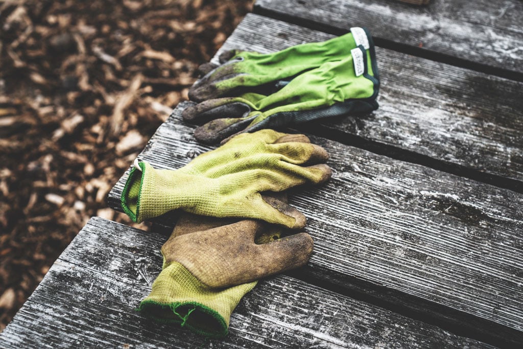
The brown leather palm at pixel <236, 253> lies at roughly 484 mm from the camera.
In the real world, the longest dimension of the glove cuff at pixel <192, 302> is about 78 mm.
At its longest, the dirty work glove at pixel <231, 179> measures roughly 228 mm.
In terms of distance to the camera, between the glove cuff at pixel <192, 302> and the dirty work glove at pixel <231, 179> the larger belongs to the dirty work glove.
